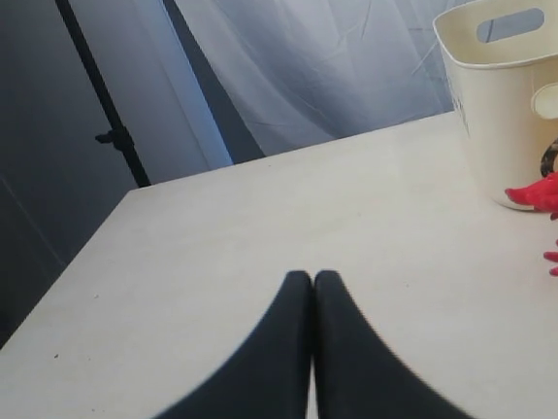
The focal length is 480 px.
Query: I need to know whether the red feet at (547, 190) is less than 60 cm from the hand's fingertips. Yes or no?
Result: Yes.
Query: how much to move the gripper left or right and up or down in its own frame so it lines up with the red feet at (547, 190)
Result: Right by 16.0 cm, then down by 5.1 cm.
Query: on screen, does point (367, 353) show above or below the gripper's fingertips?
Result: Below.
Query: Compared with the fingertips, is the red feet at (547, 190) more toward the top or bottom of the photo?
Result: Top.
